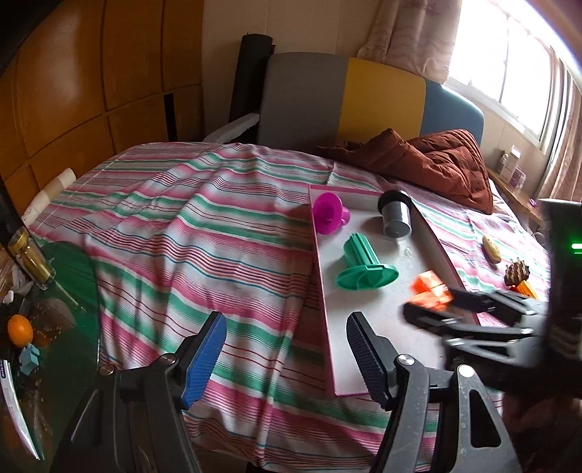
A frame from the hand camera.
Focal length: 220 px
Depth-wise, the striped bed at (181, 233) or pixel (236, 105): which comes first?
the striped bed at (181, 233)
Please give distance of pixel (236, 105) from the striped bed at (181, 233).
102.2 cm
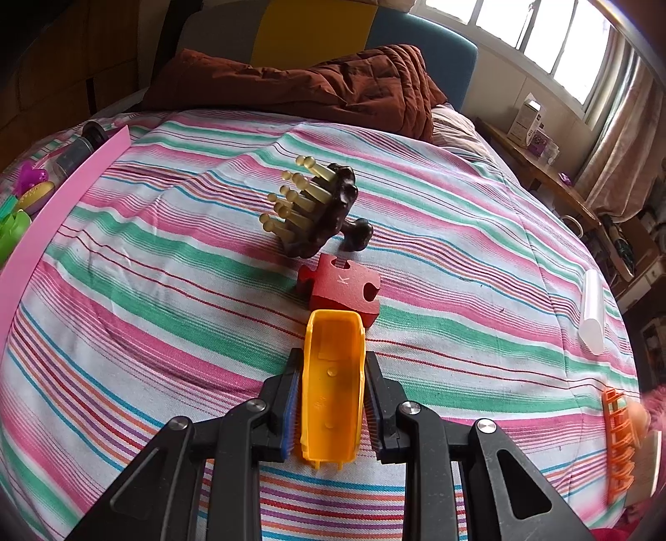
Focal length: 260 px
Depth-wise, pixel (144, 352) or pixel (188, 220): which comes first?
pixel (144, 352)
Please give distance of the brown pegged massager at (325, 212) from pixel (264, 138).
19.0 cm
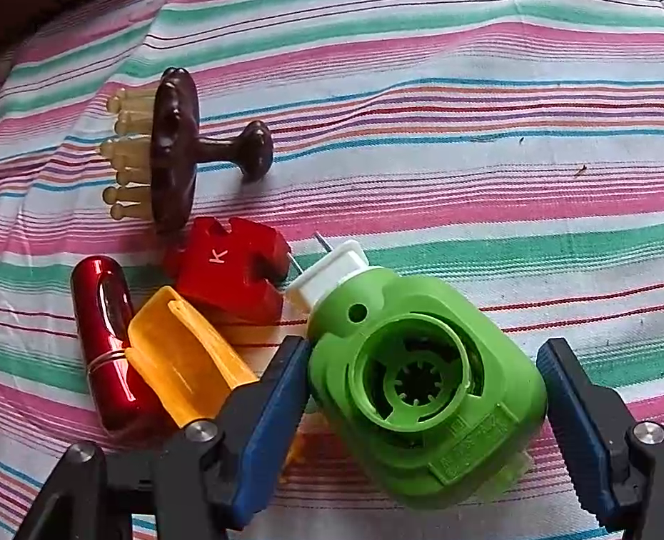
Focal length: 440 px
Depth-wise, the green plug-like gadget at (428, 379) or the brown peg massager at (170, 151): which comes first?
the green plug-like gadget
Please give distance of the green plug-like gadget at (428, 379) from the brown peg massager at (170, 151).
10.4 cm
